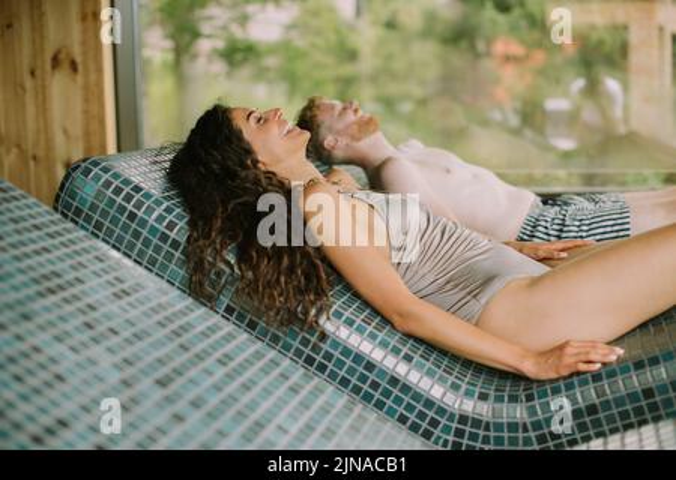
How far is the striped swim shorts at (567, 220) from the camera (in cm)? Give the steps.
Edge pixels: (525, 217), (630, 217)
Actual span ~ 34.2 cm
Span in the image = 630 - 525 = 105 px
Focal length ~ 780 px
Distance = focal length * actual span / span in the image = 780 * 34.2 / 105 = 254.1 cm
